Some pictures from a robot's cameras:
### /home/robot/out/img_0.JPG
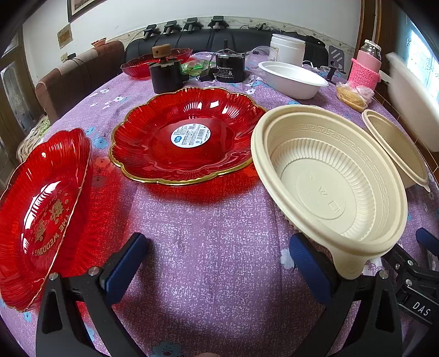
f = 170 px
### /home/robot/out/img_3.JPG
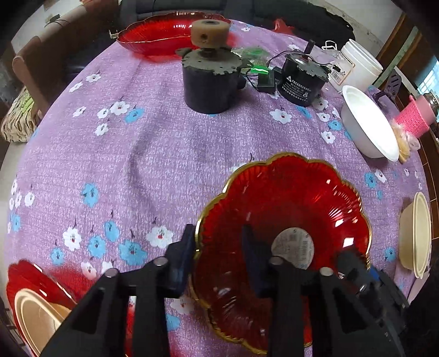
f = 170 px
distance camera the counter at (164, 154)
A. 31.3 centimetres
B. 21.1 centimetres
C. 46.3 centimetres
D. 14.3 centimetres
D.
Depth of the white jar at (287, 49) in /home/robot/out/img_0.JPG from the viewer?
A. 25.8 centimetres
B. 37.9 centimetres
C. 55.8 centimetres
A.
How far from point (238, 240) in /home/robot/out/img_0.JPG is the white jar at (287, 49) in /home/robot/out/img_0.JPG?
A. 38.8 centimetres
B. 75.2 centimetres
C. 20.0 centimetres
A.
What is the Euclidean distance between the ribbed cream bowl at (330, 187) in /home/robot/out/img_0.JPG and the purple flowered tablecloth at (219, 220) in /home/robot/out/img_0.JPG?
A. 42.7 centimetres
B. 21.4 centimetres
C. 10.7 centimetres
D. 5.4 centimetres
C.
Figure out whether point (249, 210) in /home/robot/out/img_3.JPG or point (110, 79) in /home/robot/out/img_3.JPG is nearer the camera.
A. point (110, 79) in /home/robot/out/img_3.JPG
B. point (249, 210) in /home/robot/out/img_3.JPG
B.
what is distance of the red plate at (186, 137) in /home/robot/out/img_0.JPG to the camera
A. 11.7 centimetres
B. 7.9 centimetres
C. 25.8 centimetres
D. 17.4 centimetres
D.
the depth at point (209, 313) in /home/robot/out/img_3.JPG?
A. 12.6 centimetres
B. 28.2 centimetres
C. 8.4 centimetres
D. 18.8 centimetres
C.
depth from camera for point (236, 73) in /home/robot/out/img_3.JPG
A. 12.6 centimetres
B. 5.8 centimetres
A.
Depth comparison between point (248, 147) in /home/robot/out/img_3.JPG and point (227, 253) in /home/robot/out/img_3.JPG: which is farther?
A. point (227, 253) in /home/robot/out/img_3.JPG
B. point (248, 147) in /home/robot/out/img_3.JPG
B.
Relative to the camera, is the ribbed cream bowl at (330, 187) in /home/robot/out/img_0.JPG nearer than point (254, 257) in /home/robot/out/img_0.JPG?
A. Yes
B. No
B.
